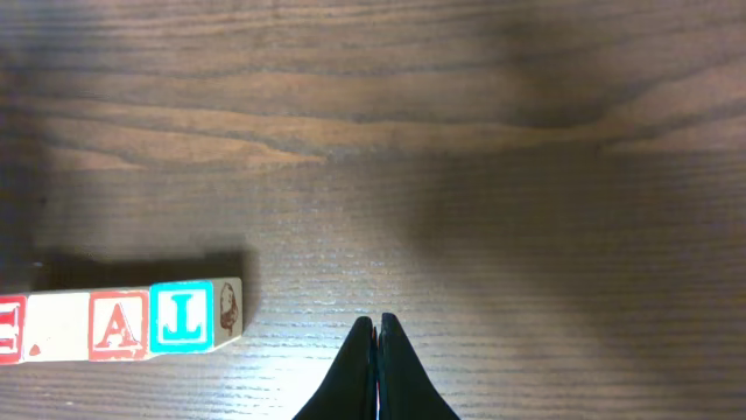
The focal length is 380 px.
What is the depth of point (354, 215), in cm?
19.3
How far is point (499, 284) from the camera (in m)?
0.181
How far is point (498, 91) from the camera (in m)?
0.194
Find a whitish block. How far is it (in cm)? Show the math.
Pixel: (55, 340)
Edges: (56, 293), (56, 359)
Size in pixels = 359 − 293 = 66 px
True size ≈ 2.9 cm
Depth = focal length × true size ÷ size in pixels = 380 × 2.9 ÷ 66 = 16.7 cm
